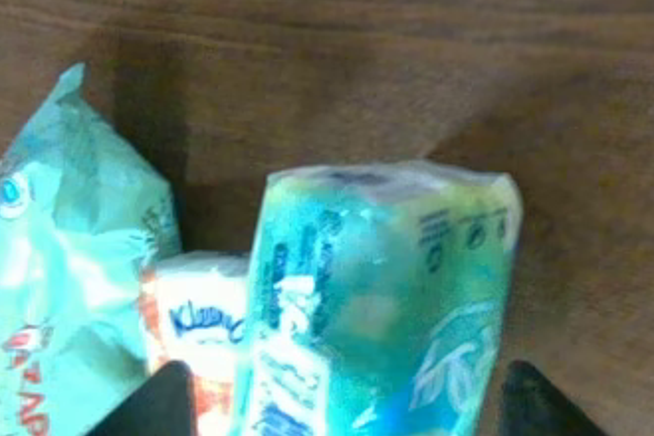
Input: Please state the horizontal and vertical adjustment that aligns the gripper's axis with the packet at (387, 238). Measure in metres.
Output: right by 0.007 m / up by 0.021 m
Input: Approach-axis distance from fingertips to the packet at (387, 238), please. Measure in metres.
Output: 0.009 m
